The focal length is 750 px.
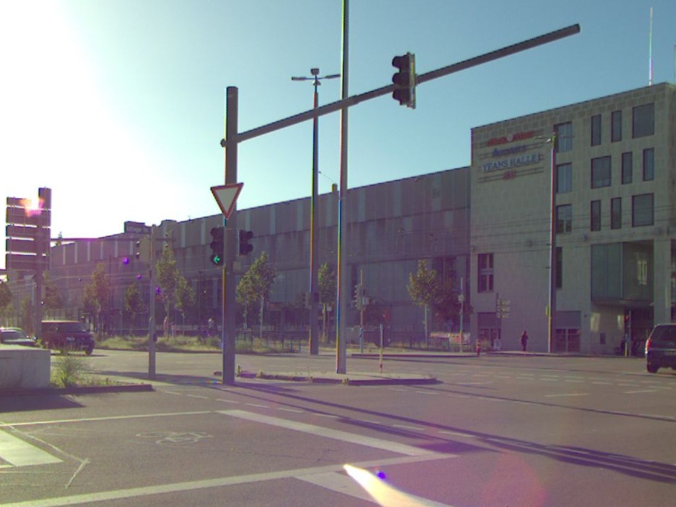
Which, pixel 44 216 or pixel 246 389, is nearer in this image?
pixel 246 389

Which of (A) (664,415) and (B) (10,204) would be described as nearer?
(A) (664,415)

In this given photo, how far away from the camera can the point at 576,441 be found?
9.52 meters

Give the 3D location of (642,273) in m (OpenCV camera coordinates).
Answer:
(25.65, 1.86, 71.22)

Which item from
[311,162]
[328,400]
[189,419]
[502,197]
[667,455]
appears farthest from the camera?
[502,197]

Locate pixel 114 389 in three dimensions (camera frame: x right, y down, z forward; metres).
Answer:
(-3.83, 2.24, 12.47)

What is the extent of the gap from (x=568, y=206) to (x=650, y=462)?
65.5 metres

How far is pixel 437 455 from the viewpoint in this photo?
820cm

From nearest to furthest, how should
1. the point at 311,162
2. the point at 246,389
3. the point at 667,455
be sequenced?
the point at 667,455, the point at 246,389, the point at 311,162

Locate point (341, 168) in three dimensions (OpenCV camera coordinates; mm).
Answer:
(42, -2154, 20469)

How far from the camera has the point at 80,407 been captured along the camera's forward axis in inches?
404

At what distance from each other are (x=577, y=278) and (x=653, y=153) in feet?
36.5

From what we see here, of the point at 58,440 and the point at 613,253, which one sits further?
the point at 613,253

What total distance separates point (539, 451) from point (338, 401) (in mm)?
4394

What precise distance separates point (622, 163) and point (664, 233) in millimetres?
6569

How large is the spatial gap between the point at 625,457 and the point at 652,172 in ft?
206

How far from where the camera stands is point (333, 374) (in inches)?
693

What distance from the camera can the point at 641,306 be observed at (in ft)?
265

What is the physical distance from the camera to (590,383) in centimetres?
1923

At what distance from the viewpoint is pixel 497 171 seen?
76479 mm

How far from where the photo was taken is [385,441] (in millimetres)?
8841

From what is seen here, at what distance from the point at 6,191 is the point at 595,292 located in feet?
174

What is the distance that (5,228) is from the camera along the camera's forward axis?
30.7 metres
